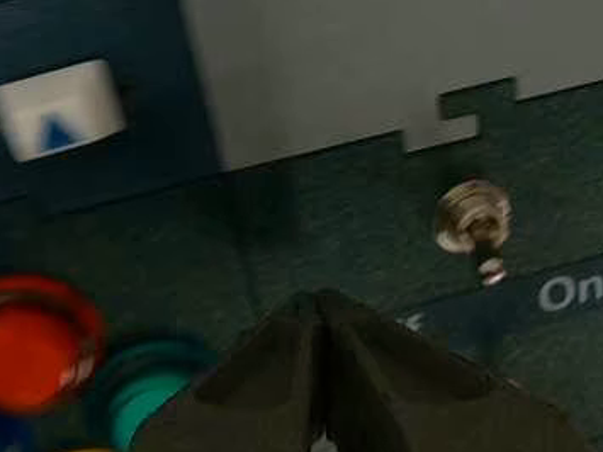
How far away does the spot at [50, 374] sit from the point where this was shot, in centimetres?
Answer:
14.9cm
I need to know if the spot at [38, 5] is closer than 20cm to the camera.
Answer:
Yes
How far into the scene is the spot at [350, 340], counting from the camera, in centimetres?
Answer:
11.2cm
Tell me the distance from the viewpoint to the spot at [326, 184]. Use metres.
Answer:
0.152m
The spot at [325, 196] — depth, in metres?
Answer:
0.153m
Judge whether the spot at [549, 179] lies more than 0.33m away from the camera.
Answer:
No
